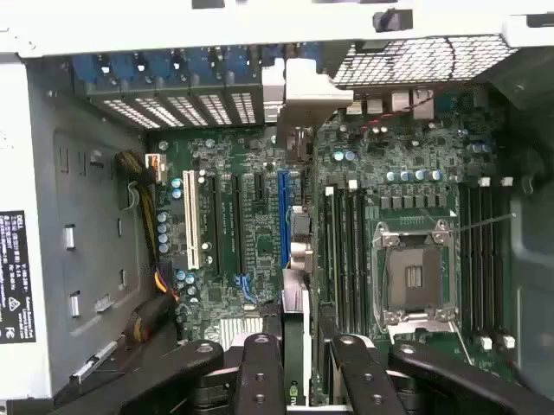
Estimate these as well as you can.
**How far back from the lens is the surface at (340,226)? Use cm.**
Looks like 30.4cm.

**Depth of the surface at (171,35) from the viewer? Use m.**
It's 0.155m away.

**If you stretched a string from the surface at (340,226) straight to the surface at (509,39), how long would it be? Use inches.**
Close to 7.0in.

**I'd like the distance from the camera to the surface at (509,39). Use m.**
Looks like 0.171m.

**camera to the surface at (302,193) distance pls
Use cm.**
The surface at (302,193) sits about 30.5cm away.

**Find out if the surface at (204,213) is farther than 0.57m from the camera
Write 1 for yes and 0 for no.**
0

